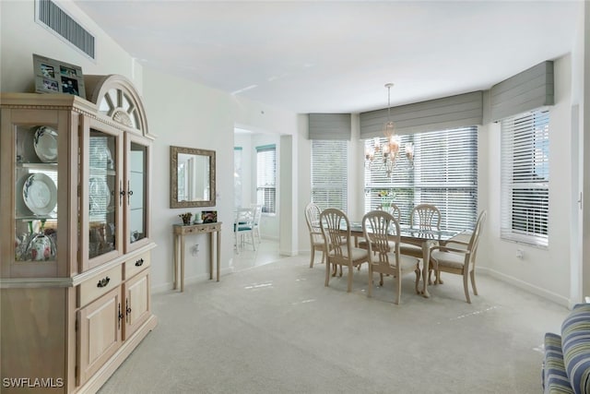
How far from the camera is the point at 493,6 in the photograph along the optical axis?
2.38 metres

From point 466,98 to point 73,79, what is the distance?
5050 millimetres

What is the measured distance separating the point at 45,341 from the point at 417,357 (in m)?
2.50

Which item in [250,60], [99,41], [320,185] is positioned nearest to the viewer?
[99,41]

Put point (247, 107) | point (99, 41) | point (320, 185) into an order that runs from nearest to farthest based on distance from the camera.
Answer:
1. point (99, 41)
2. point (247, 107)
3. point (320, 185)

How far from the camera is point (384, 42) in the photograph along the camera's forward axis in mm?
2951

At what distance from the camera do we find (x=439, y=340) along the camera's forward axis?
2510 millimetres

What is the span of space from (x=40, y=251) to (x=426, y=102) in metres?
5.42

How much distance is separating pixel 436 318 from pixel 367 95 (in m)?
3.40

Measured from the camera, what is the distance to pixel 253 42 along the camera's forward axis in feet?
9.68

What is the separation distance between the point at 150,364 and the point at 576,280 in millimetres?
4257

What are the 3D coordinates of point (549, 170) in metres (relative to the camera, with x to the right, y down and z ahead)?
(3.11, -0.33, 3.54)

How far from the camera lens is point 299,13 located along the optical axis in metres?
2.44

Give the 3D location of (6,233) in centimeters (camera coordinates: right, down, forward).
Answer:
(-163, 21, 164)

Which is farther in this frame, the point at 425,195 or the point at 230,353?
the point at 425,195

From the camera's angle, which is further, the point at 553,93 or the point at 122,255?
the point at 553,93

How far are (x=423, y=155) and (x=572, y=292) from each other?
2.82 meters

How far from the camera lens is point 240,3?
7.59ft

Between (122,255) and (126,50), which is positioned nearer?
(122,255)

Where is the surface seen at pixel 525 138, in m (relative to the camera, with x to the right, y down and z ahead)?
(3.16, -0.80, 3.98)

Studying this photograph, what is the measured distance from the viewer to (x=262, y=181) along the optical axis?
8.00 meters

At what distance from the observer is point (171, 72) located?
12.4 feet

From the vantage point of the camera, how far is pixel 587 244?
2062 mm
